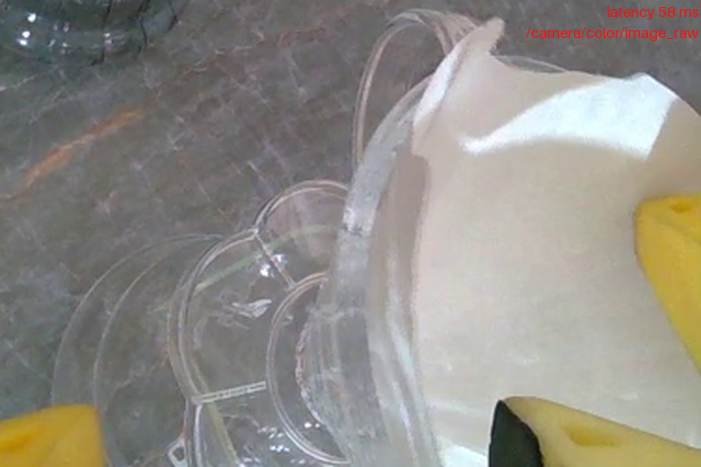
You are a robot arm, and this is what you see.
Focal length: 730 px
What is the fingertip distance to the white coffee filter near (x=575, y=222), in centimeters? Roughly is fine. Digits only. 8
